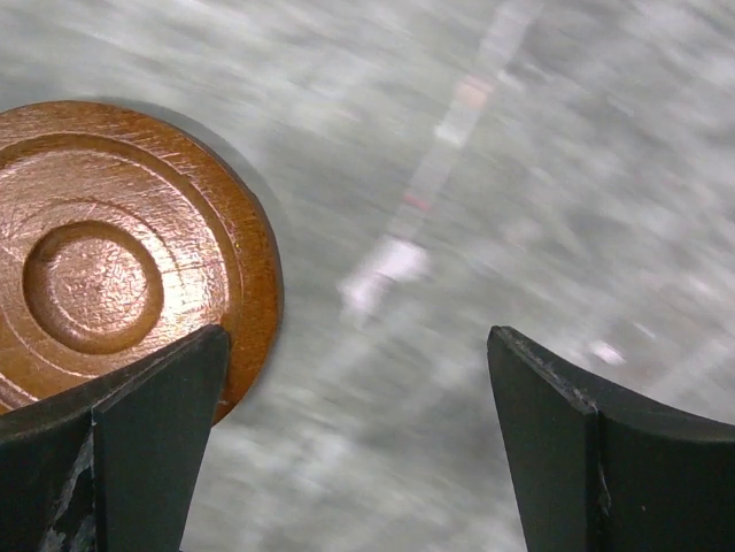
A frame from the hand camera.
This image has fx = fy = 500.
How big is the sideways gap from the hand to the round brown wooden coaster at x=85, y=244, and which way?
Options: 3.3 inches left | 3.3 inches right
3.3 inches left
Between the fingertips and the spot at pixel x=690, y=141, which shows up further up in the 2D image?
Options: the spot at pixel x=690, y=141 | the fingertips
the spot at pixel x=690, y=141
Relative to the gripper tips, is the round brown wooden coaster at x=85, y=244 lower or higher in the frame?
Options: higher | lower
higher
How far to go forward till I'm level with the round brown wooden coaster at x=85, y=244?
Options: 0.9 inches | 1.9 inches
0.9 inches
